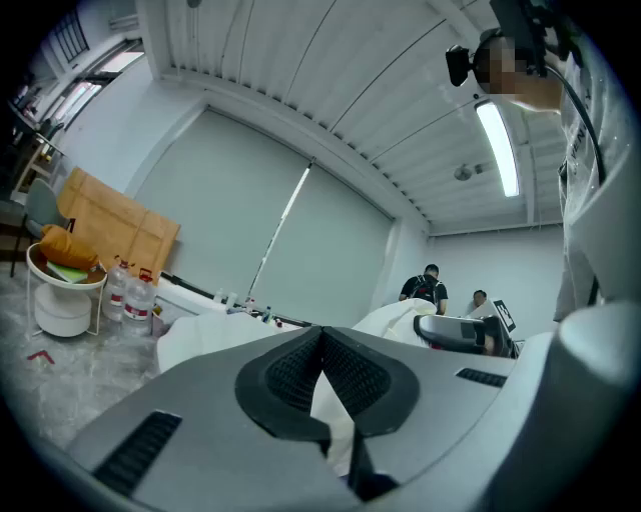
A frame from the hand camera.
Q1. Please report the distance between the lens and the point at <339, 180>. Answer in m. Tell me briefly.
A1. Depth: 2.33 m.

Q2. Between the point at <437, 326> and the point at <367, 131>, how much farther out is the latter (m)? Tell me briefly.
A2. The point at <367, 131> is 1.61 m farther back.

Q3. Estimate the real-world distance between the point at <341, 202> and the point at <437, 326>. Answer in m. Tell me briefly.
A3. ~2.37 m

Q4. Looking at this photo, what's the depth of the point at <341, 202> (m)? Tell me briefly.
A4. About 2.32 m.

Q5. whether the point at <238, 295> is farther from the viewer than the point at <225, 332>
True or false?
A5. True

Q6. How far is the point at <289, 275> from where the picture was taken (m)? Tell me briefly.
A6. That's 1.90 m.

